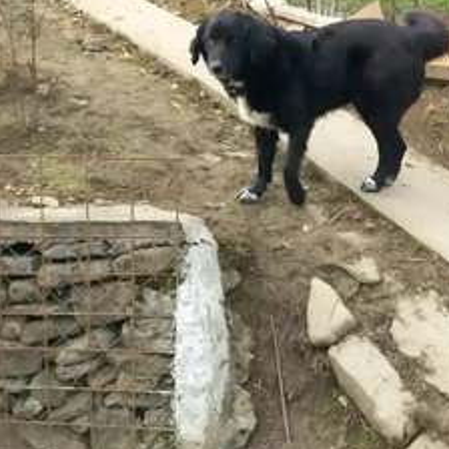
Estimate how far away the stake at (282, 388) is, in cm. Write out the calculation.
Edge pixels: (272, 317), (288, 445)
Physical span ≈ 35.9 cm
Apparent span = √((288 − 272)² + (445 − 317)²) = 129 px
Focal length ≈ 620 px
Depth = focal length × physical span ÷ apparent span = 620 × 35.9 ÷ 129 = 172.5 cm
